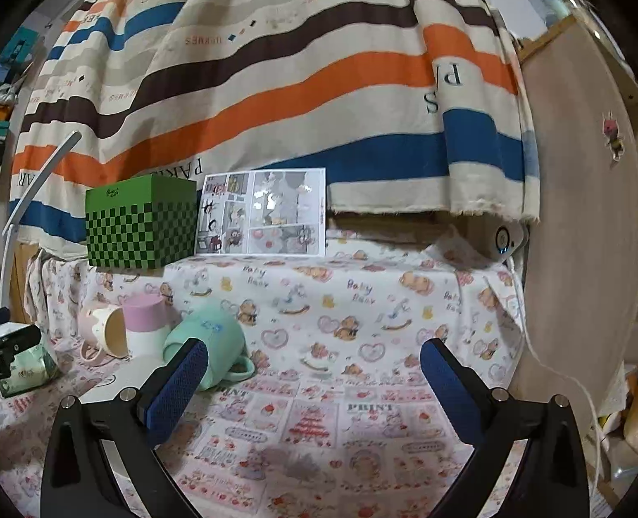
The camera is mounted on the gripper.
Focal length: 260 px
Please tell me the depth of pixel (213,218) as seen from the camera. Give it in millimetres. 416 millimetres
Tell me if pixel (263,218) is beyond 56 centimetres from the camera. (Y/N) N
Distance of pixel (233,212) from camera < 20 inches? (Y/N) Y
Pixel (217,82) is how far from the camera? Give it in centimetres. 38.1 centimetres
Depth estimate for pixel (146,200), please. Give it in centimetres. 28.3 centimetres
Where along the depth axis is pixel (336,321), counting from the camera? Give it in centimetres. 31.6 centimetres
